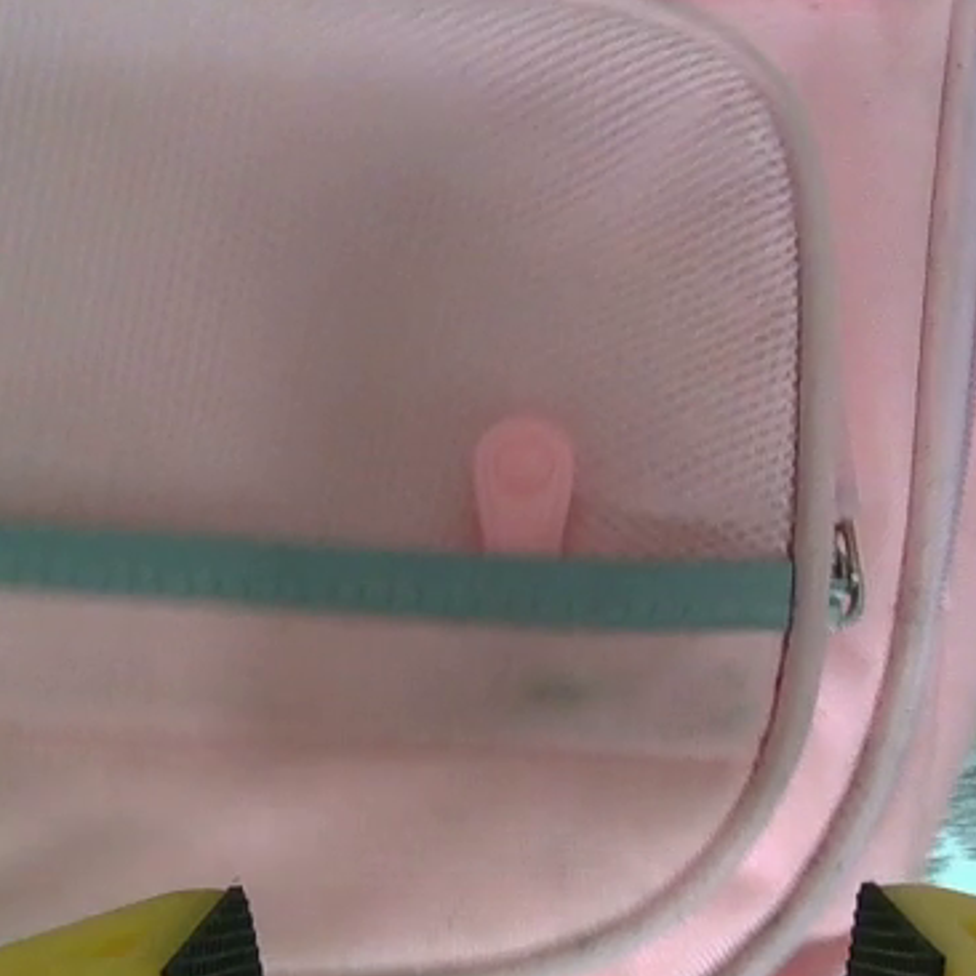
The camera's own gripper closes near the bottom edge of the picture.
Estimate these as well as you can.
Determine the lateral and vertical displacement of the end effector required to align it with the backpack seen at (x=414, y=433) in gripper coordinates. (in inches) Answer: left by 0.8 and up by 0.9
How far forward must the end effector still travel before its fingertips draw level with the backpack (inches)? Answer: 2.7
